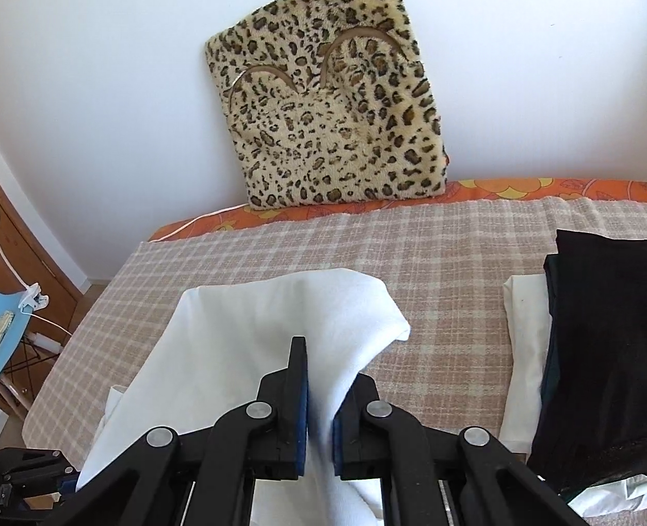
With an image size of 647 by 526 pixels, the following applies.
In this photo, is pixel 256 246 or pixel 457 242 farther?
pixel 256 246

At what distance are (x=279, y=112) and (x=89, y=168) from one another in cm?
78.0

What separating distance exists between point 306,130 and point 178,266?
1.087 feet

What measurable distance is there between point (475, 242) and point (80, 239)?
1.585 metres

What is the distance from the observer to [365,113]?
0.426 metres

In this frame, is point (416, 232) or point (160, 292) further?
point (160, 292)

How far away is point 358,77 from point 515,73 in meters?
0.251

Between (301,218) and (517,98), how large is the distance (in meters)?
0.412

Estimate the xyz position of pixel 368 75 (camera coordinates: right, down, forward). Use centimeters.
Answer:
(6.4, -26.3, 38.8)

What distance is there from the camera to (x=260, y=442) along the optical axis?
68mm

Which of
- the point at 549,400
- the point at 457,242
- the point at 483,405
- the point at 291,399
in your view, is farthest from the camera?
the point at 457,242

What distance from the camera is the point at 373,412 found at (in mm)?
76

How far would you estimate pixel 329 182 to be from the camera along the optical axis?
496mm

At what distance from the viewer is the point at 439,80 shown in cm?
41.4

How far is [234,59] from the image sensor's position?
0.447 m

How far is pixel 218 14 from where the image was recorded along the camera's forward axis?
1.363ft

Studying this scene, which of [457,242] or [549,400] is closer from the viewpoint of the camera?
[549,400]

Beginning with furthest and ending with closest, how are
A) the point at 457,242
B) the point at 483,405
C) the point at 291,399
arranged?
the point at 457,242 > the point at 483,405 > the point at 291,399

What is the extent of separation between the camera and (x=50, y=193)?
3.307ft

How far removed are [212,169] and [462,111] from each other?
0.535 m

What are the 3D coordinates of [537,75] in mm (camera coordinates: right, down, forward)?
(333, -289, 345)

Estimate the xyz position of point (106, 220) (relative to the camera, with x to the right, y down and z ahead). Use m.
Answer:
(-0.818, -0.164, 0.993)

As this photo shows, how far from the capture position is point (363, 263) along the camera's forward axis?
382 millimetres
